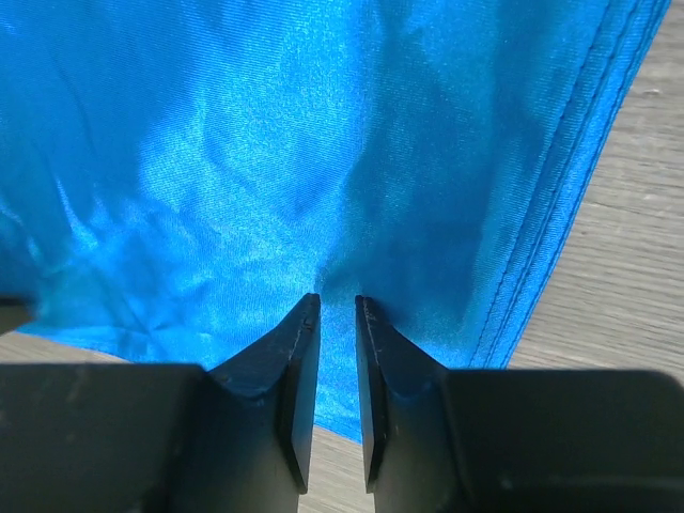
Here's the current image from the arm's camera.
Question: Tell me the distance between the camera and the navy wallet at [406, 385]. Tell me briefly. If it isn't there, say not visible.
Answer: not visible

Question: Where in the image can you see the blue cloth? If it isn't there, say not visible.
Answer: [337, 305]

